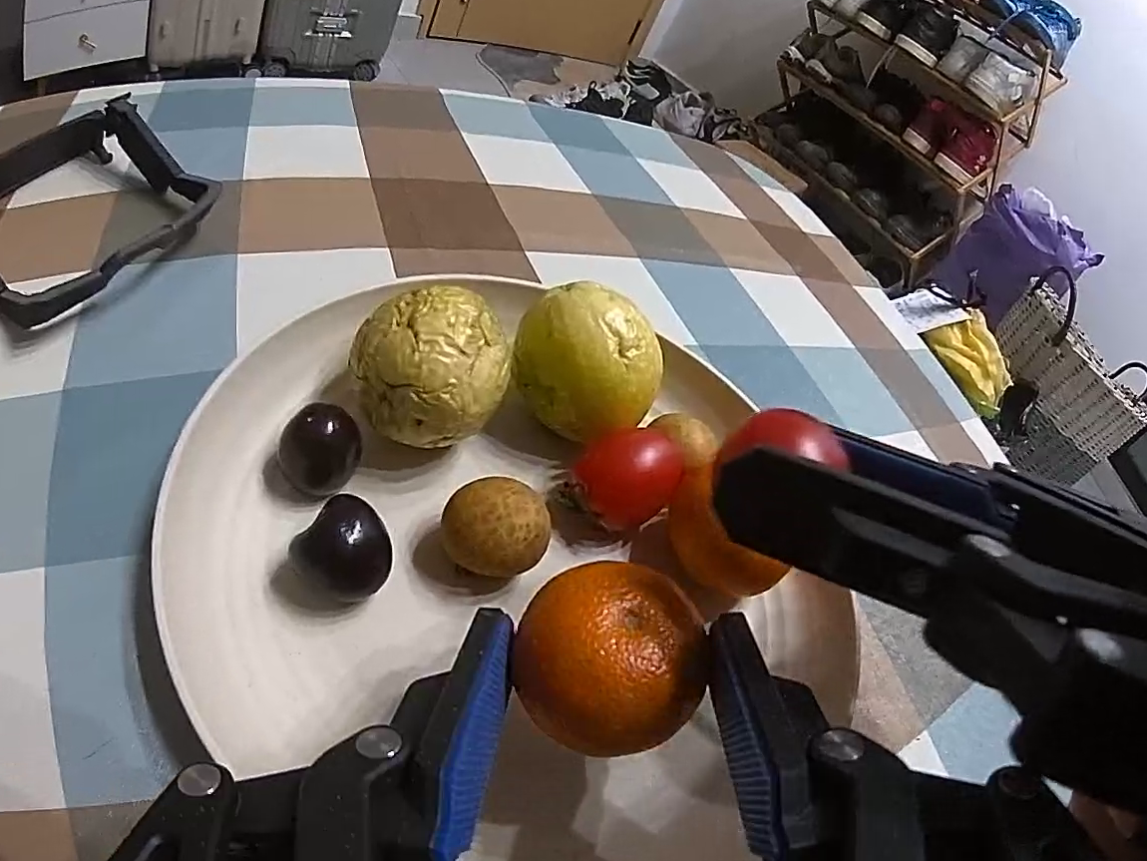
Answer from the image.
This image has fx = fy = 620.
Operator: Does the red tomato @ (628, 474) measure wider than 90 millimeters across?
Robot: no
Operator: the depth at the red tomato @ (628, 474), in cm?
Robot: about 20.5 centimeters
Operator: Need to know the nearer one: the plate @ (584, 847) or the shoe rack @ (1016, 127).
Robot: the plate
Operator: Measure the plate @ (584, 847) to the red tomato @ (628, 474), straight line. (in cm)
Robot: about 11.9 centimeters
